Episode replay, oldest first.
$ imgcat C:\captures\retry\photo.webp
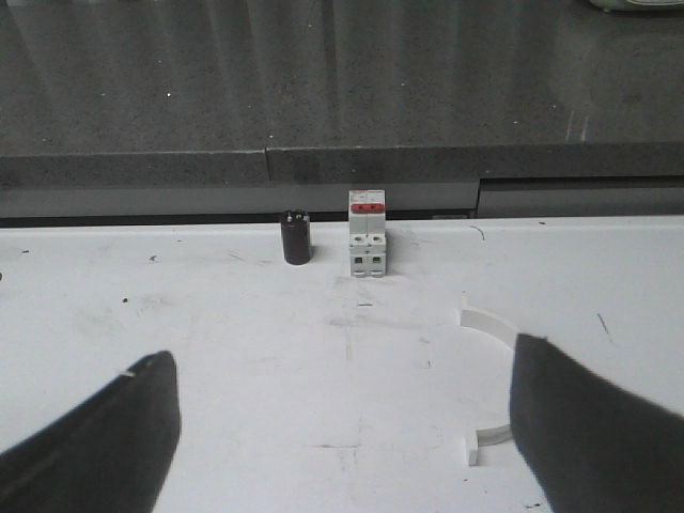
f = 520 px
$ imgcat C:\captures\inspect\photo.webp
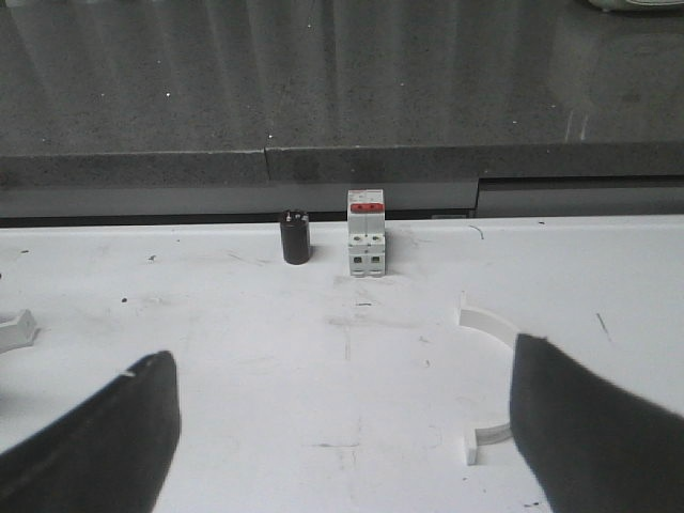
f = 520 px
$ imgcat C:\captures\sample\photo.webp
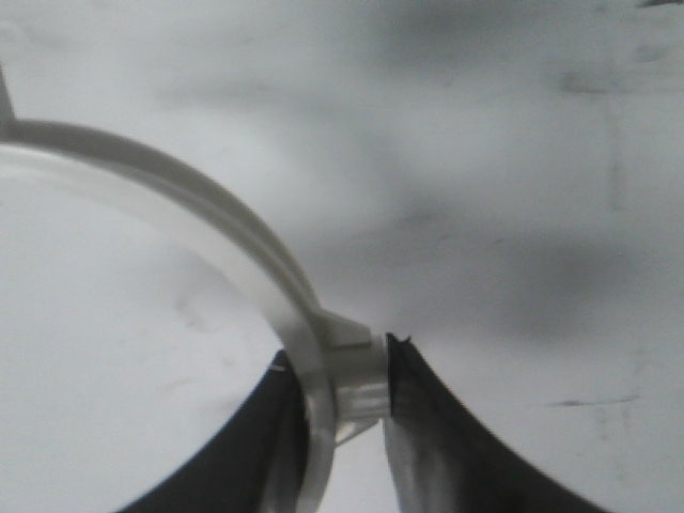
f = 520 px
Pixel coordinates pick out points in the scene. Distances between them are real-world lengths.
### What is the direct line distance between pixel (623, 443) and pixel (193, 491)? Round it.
8 in

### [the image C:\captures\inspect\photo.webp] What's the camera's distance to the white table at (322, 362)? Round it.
17 in

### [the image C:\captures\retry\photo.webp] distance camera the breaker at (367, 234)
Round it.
20 in

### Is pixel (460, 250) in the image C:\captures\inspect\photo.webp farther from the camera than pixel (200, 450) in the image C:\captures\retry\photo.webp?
Yes

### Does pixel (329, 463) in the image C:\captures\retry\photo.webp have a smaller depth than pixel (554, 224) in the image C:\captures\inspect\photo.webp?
Yes

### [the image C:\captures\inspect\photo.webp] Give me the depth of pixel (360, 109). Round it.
24 in

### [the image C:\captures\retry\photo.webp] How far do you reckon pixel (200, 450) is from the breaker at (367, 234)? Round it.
9 in

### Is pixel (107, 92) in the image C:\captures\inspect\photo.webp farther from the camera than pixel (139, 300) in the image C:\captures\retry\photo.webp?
Yes

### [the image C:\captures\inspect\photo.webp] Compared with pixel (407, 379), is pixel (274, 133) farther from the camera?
Yes

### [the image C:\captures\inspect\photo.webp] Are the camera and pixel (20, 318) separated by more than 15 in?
Yes

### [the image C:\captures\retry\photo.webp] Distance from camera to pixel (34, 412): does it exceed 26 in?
No

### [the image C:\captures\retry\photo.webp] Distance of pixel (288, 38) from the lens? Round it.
32 in

